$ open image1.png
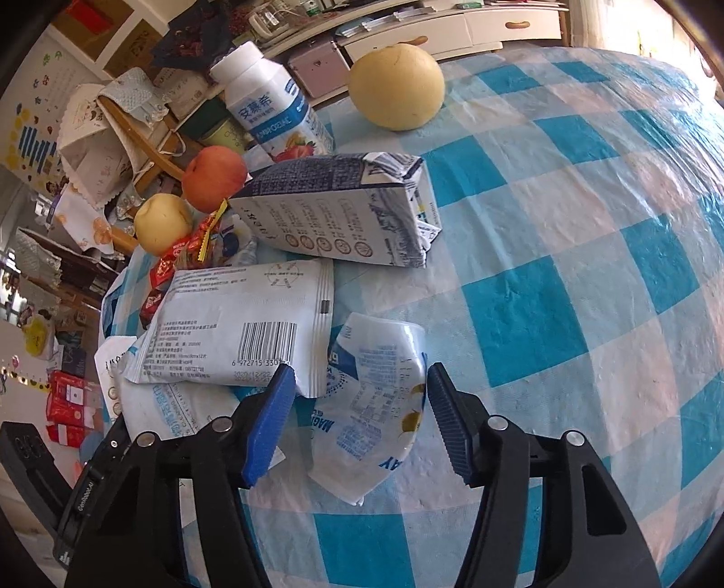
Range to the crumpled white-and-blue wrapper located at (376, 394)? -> approx. 4.7 in
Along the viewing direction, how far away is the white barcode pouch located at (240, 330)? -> approx. 5.7 in
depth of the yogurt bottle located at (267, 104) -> approx. 6.4 in
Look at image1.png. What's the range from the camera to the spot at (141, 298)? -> approx. 12.3 in
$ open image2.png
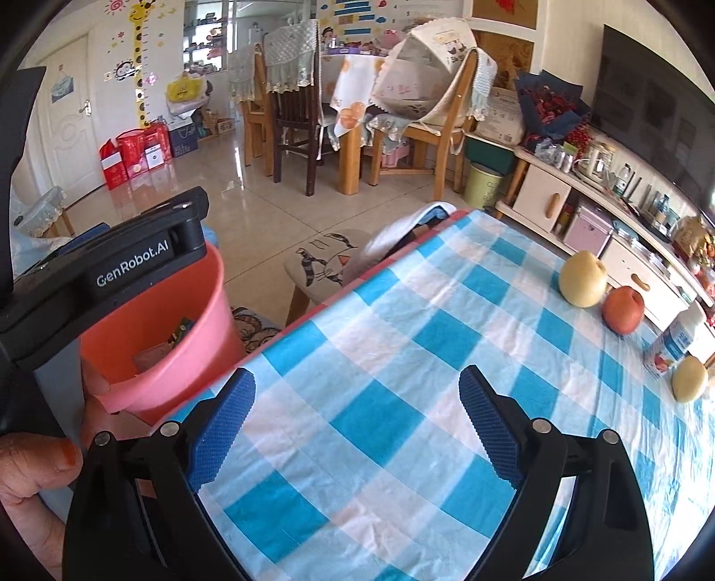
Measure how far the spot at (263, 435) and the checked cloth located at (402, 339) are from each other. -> approx. 6.0 in
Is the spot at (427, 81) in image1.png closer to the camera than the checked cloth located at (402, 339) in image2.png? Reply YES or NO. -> YES
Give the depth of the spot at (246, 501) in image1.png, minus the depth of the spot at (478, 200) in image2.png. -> -50.7 in
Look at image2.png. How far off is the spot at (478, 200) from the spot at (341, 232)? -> approx. 43.2 in
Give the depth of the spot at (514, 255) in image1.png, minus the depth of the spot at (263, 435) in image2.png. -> -1.9 in
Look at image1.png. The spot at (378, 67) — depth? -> approx. 6.0 in
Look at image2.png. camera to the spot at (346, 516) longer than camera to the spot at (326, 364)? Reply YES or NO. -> NO
